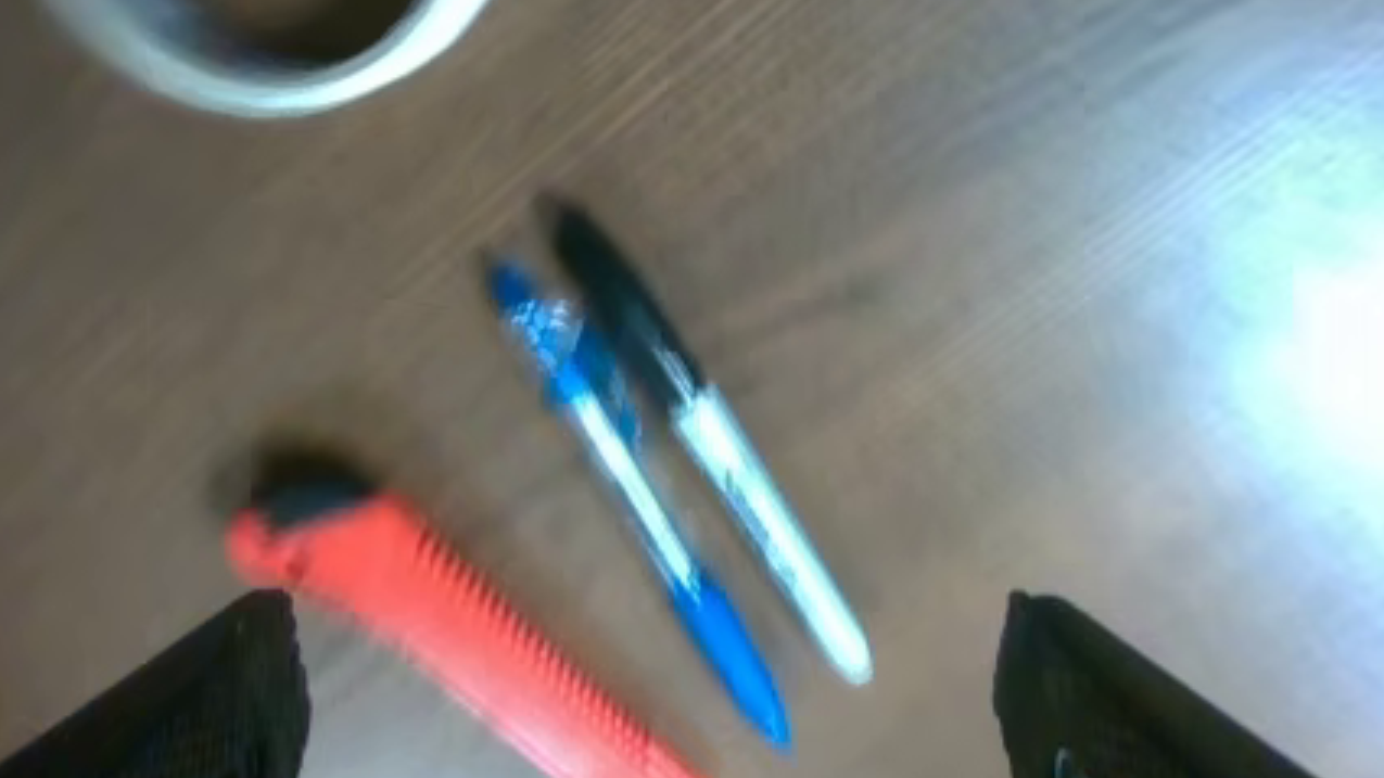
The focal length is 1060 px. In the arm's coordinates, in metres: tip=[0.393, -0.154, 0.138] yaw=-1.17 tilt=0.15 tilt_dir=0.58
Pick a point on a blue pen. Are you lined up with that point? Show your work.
Blue pen: at (584, 385)
Going straight down, the gripper lands at: (679, 230)
Error right in the image ≈ -0.021 m
Error up in the image ≈ -0.037 m
Image right, in the arm's axes = (cos(yaw), sin(yaw)) = (cos(-1.17), sin(-1.17)) = (0.390, -0.921)
Image up, in the arm's axes = (-sin(yaw), cos(yaw)) = (0.921, 0.390)
Move = error right · image right + error up · image up = -0.021 · (0.390, -0.921) + (-0.037) · (0.921, 0.390) = (-0.042, 0.005) m
New position = tip + move = (0.393, -0.154) + (-0.042, 0.005) = (0.351, -0.149) m
Distance to move = √((-0.042)² + 0.005²) = 0.042 m
Lined up (within 0.02 m)? 0.042 ≥ 0.02, so no
